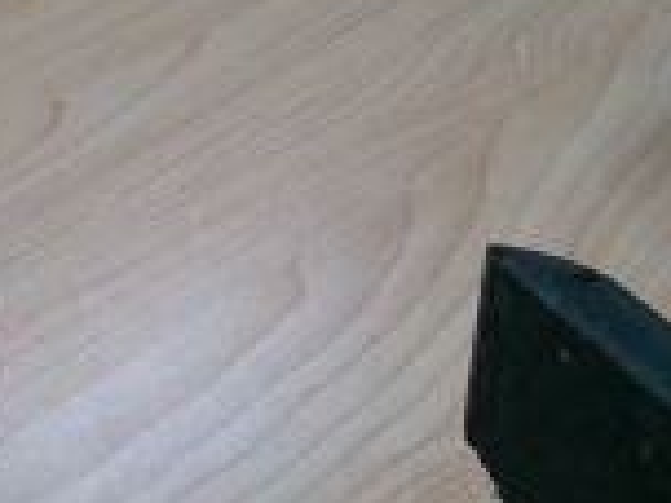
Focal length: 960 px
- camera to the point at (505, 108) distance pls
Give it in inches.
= 14.4
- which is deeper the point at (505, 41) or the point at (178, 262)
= point at (505, 41)
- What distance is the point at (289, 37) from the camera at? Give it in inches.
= 14.3
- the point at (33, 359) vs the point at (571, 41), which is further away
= point at (571, 41)
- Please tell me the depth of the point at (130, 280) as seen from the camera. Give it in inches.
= 10.6
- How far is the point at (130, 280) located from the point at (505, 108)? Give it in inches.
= 6.4
